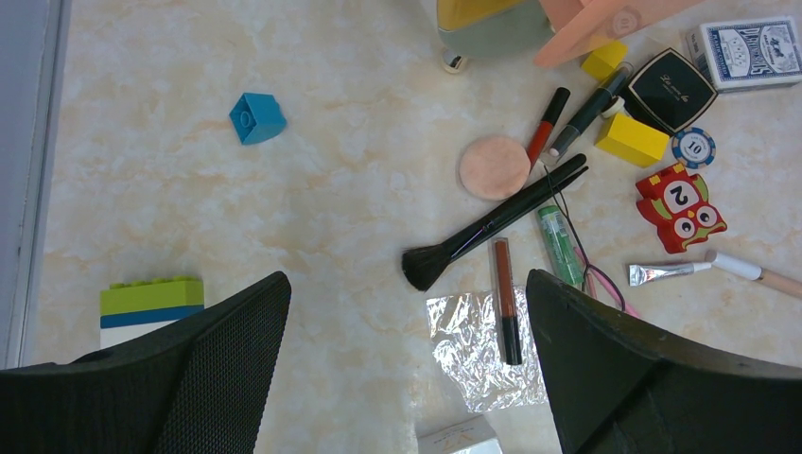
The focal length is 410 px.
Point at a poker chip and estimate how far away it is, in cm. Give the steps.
Pixel: (691, 142)
Endpoints: (684, 129), (703, 166)
Apparent span = √((703 - 684)² + (166 - 129)²) = 42 px
True span ≈ 3.8 cm
Distance = focal length × true span / apparent span = 410 × 3.8 / 42 = 37.1 cm
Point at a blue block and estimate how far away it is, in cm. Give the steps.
Pixel: (257, 118)
Endpoints: (245, 93), (267, 139)
Apparent span = √((267 - 245)² + (139 - 93)²) = 51 px
True span ≈ 4.0 cm
Distance = focal length × true span / apparent span = 410 × 4.0 / 51 = 32.2 cm
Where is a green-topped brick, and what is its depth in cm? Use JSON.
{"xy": [134, 297], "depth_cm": 30.5}
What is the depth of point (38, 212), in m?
0.364
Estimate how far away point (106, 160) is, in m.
0.355
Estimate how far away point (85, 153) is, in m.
0.355
